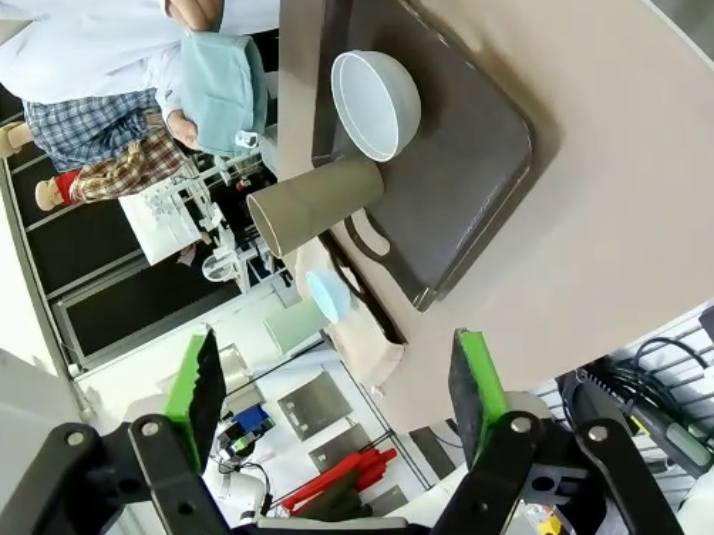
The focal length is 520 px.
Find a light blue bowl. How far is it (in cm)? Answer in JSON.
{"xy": [324, 293], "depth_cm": 95.0}
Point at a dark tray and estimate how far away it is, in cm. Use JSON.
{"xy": [478, 174], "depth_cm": 47.4}
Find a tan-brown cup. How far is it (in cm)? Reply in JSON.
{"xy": [310, 208], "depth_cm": 60.5}
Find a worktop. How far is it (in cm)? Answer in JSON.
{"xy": [620, 125], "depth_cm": 31.0}
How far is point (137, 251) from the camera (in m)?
4.907
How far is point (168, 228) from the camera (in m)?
3.441
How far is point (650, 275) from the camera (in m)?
0.335
